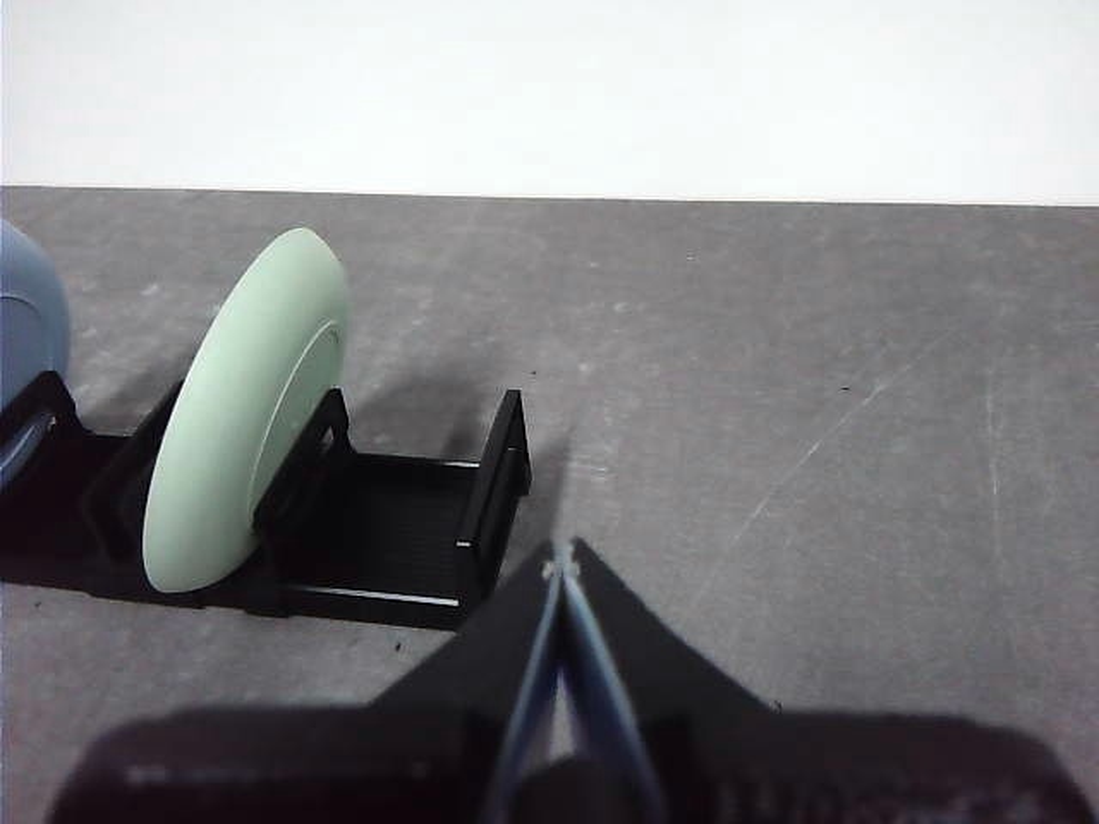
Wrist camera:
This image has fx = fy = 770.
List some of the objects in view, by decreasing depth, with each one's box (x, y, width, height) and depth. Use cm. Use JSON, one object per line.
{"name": "blue plate", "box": [0, 221, 70, 267], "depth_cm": 47.0}
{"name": "black dish rack", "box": [0, 373, 531, 255], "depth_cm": 46.2}
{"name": "light green plate", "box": [143, 228, 204, 364], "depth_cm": 33.7}

